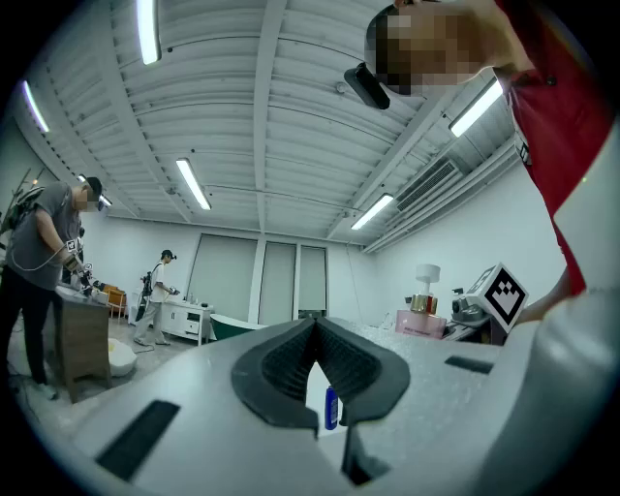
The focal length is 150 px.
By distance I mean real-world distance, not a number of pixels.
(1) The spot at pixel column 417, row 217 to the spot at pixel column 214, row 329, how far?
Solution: 4.66 m
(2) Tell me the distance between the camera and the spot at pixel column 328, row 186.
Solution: That's 2.53 m.
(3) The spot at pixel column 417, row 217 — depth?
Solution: The camera is 2.71 m from the spot at pixel column 417, row 217.
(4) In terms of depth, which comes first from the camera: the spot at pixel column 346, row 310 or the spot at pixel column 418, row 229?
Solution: The spot at pixel column 418, row 229 sits closer.
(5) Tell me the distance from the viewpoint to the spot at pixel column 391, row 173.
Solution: Somewhere near 2.15 m.
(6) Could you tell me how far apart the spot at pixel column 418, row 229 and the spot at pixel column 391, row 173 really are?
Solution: Close to 1.67 m.
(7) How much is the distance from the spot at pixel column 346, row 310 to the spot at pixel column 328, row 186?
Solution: The distance is about 3.16 m.
